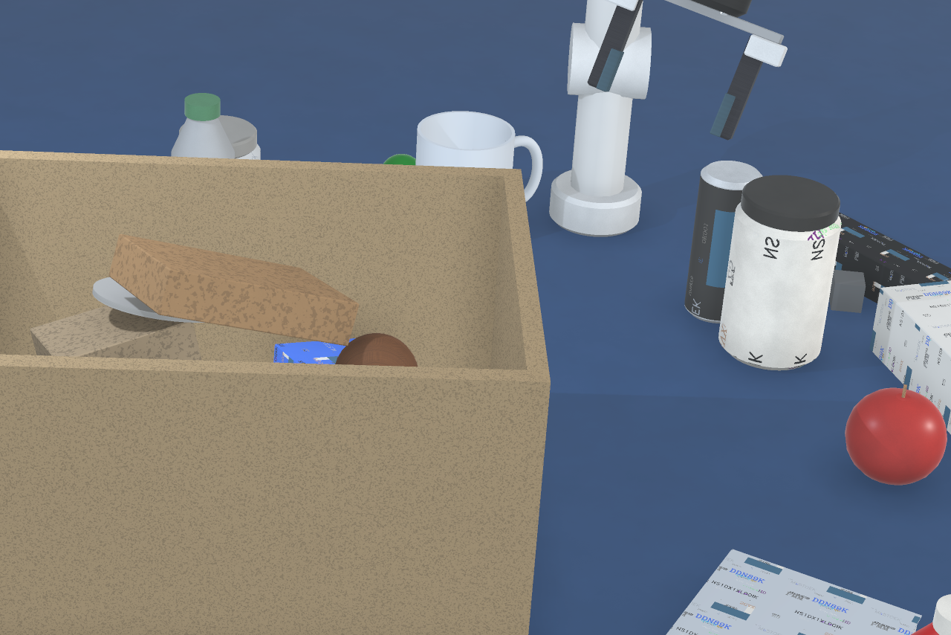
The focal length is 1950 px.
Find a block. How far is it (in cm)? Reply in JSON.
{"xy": [847, 291], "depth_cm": 171.0}
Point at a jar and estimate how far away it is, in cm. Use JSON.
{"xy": [780, 272], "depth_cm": 157.2}
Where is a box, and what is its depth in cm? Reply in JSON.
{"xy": [232, 291], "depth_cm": 124.0}
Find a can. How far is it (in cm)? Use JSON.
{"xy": [714, 236], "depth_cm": 164.6}
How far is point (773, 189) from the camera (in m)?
1.591
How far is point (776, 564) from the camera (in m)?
1.343
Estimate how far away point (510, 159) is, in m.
1.756
